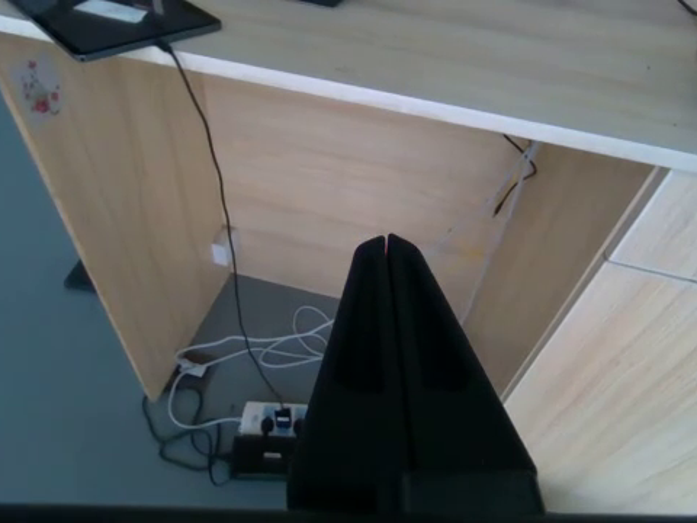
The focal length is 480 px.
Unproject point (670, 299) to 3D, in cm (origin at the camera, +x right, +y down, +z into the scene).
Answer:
(38.7, 4.7, 56.6)

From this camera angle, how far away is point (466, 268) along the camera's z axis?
130.8 centimetres

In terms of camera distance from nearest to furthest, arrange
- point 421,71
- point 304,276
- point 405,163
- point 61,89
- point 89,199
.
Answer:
point 421,71, point 61,89, point 89,199, point 405,163, point 304,276

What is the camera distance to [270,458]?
1153 mm

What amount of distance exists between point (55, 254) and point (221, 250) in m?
0.627

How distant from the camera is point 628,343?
636 mm

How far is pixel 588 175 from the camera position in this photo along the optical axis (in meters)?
0.680

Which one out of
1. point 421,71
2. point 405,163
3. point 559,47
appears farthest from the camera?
point 405,163

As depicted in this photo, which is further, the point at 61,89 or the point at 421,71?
the point at 61,89

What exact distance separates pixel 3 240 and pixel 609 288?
1771 millimetres

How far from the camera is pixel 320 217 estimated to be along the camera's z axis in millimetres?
1291

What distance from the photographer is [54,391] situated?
1.274m

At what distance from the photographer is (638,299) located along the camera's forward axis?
580 millimetres

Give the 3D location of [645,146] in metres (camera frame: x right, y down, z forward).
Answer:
(0.281, -0.109, 0.449)

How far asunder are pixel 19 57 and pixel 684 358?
0.923 metres

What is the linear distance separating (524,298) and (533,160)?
0.302 metres

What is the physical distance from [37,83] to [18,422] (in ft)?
3.215

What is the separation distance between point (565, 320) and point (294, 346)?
87.3 cm

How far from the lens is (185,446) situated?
1191 mm

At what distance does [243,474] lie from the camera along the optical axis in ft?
3.713

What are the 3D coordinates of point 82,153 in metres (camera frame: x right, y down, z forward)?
(-0.400, -0.162, 0.731)

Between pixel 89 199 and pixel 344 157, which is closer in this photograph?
pixel 89 199

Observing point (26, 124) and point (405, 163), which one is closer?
point (26, 124)
